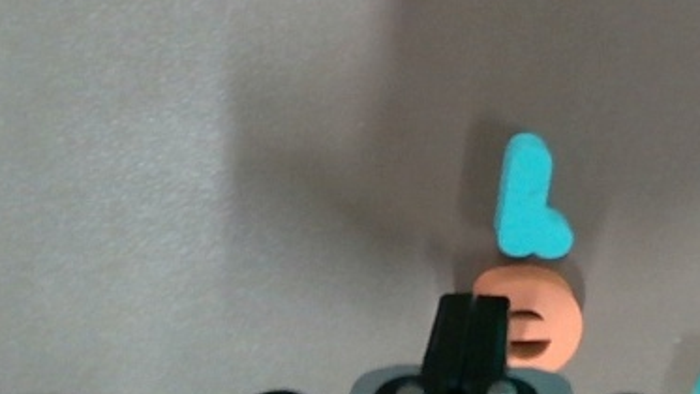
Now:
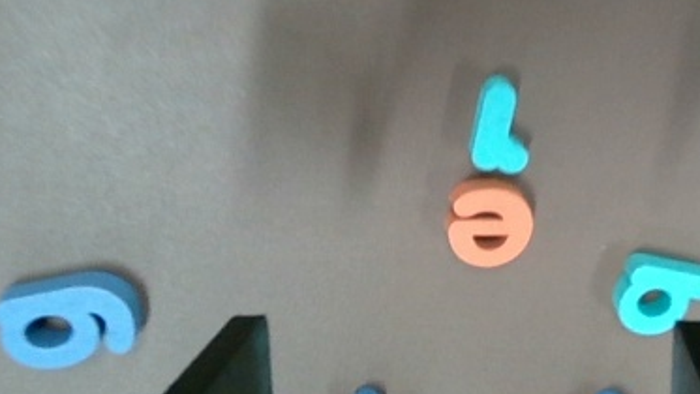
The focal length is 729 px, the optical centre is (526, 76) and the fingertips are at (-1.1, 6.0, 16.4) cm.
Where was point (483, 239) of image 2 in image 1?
[519, 345]
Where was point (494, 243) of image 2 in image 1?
[534, 349]
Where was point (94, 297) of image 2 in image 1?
out of view
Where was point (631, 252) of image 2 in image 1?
out of view
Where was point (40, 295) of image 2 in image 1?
out of view
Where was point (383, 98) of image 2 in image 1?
[378, 169]
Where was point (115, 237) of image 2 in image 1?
[52, 365]
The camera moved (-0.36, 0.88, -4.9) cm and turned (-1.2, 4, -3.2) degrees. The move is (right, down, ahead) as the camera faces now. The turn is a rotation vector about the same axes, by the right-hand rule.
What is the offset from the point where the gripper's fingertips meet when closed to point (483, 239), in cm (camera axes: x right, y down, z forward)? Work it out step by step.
In image 1: (519, 345)
Lens distortion: small
Without the rotation = (519, 345) rotated by (1.2, -4, 3.2) degrees = (454, 327)
Shift in y = 327 - 239 = 88 px
Pixels from centre = 327 - 76 = 251 px
Depth = (focal length * move down - pixels from centre * move ahead) / shift = (729 * 0.88 - 251 * (-4.9)) / 88 = (641.52 - (-1229.9)) / 88 = 1871.42 / 88 = 21.3 cm
Right of the camera = (x - centre x) * depth / focal length = (483 - 526) * 21.3 / 729 = -1.3 cm
Down from the camera = (y - centre y) * depth / focal length = (239 - 76) * 21.3 / 729 = 4.8 cm
From the fingertips = (right, down, depth) - fingertips = (-1.3, 4.8, 21.3) - (-1.1, 6.0, 16.4) = (-0.2, -1.2, 4.9) cm
Would the fingertips close on that exact spot? no
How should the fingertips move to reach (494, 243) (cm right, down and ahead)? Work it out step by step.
In image 1: (534, 349)
Lens distortion: small
Without the rotation = (534, 349) rotated by (1.2, -4, 3.2) degrees = (468, 331)
Shift in y = 331 - 243 = 88 px
Pixels from centre = 331 - 76 = 255 px
Depth = (focal length * move down - pixels from centre * move ahead) / shift = (729 * 0.88 - 255 * (-4.9)) / 88 = (641.52 - (-1249.5)) / 88 = 1891.02 / 88 = 21.5 cm
Right of the camera = (x - centre x) * depth / focal length = (494 - 526) * 21.5 / 729 = -0.9 cm
Down from the camera = (y - centre y) * depth / focal length = (243 - 76) * 21.5 / 729 = 4.9 cm
From the fingertips = (right, down, depth) - fingertips = (-0.9, 4.9, 21.5) - (-1.1, 6.0, 16.4) = (0.2, -1.1, 5.1) cm
Would the fingertips close on that exact spot? no
